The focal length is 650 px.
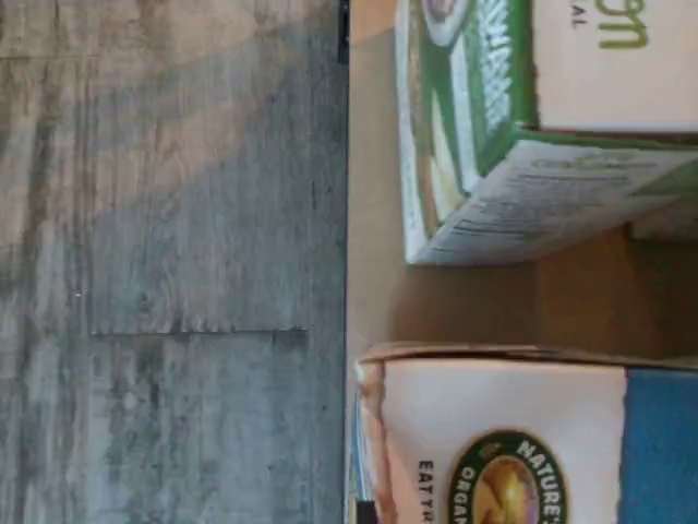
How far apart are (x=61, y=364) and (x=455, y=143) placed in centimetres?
31.4

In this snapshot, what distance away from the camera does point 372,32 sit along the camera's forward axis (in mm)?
339

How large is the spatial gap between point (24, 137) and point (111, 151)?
0.057 m

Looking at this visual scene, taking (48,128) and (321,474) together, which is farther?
(48,128)

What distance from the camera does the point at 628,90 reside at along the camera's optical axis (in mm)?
126

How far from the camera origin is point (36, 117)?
42.0 cm

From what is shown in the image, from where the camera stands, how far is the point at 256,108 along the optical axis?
1.373 feet

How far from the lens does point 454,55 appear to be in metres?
0.172

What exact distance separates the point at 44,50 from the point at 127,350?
20.1 cm

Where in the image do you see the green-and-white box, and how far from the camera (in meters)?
(513, 143), 0.131 meters

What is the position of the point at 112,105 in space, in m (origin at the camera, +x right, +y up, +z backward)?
(-0.155, 0.107, -0.419)

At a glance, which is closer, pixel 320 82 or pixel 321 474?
pixel 321 474

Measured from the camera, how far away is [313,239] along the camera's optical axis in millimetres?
407

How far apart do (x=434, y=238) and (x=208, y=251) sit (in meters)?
0.202

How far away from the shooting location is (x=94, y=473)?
0.391 m

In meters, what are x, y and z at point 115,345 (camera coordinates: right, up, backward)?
(-0.147, -0.043, -0.400)

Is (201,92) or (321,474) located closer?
(321,474)

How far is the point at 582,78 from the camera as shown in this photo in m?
0.126
